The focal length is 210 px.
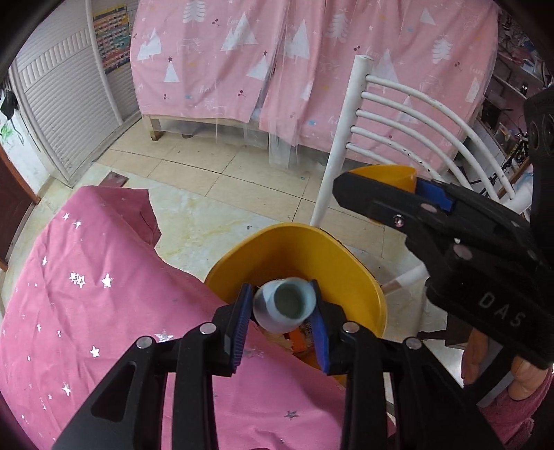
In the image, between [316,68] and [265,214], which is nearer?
[316,68]

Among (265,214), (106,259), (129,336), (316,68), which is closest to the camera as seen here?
(129,336)

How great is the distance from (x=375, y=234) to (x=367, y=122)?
58.3 centimetres

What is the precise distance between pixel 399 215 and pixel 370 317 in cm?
23.6

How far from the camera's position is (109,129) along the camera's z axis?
50.11 inches

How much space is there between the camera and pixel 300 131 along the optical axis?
3.168 ft

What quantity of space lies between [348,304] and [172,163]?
1351 millimetres

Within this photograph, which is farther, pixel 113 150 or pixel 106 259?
pixel 113 150

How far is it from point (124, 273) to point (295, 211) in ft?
3.244

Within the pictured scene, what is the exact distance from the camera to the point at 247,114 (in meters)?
0.993

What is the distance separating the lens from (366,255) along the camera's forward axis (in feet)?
3.278

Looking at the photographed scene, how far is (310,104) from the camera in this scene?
86.3 centimetres

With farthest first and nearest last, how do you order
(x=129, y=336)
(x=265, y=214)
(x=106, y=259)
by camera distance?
(x=265, y=214) > (x=106, y=259) > (x=129, y=336)

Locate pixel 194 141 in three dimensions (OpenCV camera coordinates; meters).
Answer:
(-0.603, -0.672, 1.341)

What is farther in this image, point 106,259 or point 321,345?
point 106,259

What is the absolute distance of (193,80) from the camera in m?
0.889

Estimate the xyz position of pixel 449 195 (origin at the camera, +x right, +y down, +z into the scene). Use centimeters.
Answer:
(10.3, -2.4, 9.6)

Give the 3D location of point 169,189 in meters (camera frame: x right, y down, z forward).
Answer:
(-0.641, -0.269, 1.123)

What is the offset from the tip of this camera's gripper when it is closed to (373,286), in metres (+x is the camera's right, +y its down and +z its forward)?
(0.128, 0.033, 0.129)

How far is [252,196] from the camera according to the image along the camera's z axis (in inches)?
44.17

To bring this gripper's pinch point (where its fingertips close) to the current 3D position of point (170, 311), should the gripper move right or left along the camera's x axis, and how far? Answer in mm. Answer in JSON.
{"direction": "left", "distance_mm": 76}

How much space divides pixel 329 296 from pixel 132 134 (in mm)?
2012

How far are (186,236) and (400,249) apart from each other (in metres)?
1.123

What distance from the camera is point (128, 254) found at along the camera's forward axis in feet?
0.488

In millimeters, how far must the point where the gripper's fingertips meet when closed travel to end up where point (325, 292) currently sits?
274

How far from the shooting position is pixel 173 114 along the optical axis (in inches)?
42.76

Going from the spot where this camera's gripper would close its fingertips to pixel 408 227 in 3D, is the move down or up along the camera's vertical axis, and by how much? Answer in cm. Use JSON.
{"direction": "up", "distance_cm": 3.8}
